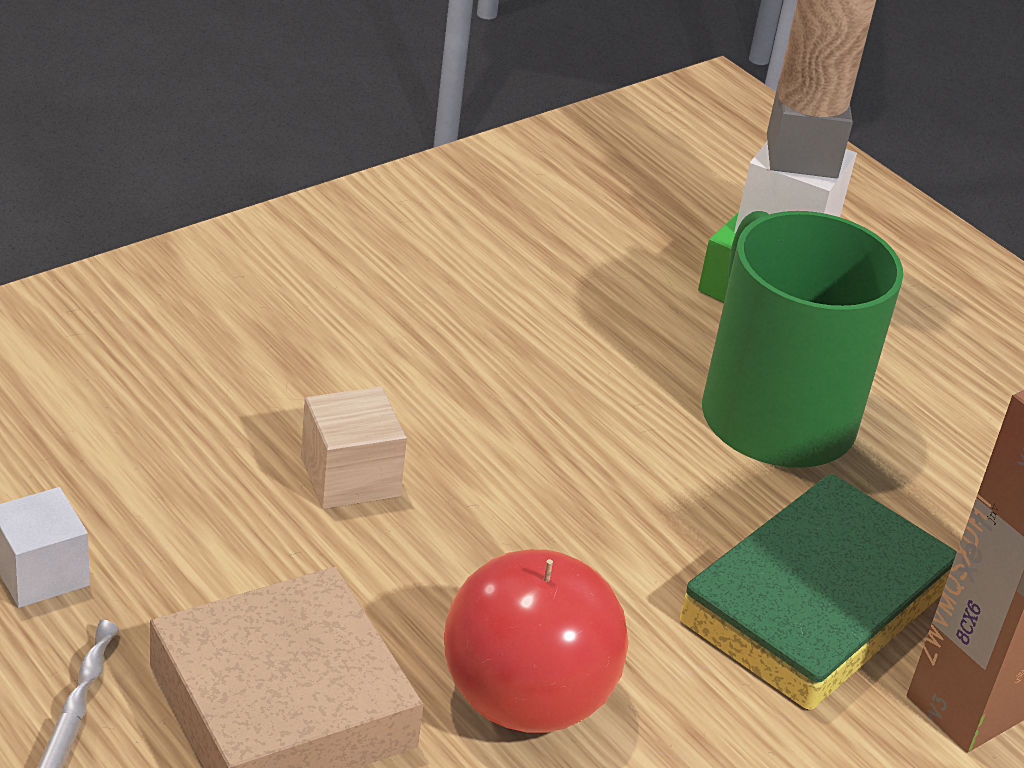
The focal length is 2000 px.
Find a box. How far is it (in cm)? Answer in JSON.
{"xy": [285, 679], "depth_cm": 80.4}
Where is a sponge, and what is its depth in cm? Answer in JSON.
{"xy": [818, 589], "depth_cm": 88.5}
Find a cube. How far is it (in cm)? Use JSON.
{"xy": [42, 547], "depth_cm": 84.1}
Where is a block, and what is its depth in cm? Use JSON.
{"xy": [353, 447], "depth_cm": 90.5}
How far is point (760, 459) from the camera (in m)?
0.985
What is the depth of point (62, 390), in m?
0.968
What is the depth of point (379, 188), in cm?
113.3
